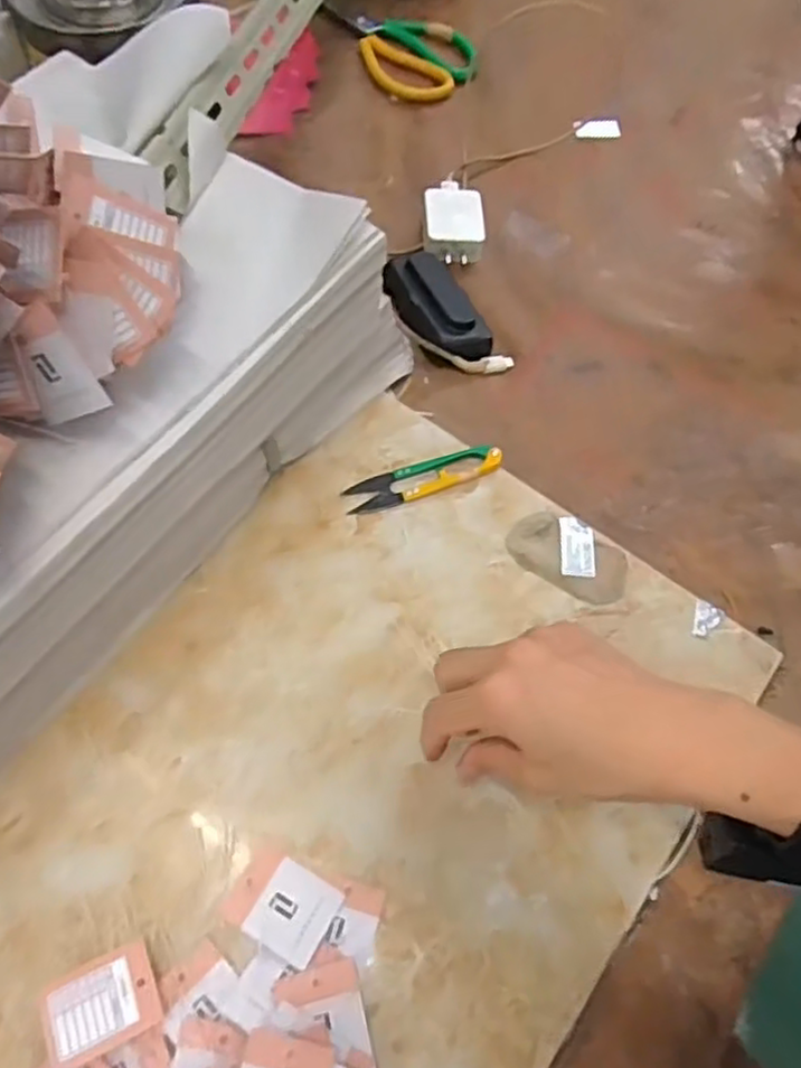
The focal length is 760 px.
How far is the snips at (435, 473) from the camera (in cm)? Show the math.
Opposite edges: (348, 511), (502, 459)
Physical size ≈ 10.3 cm
Size in pixels = √((502 − 348)² + (511 − 459)²) = 163 px
Depth = focal length × physical size / size in pixels = 760 × 10.3 / 163 = 48.0 cm
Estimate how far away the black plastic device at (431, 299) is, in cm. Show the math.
Opposite edges: (396, 256), (472, 361)
Physical size ≈ 9.5 cm
Size in pixels = √((472 − 396)² + (361 − 256)²) = 130 px
Depth = focal length × physical size / size in pixels = 760 × 9.5 / 130 = 55.5 cm
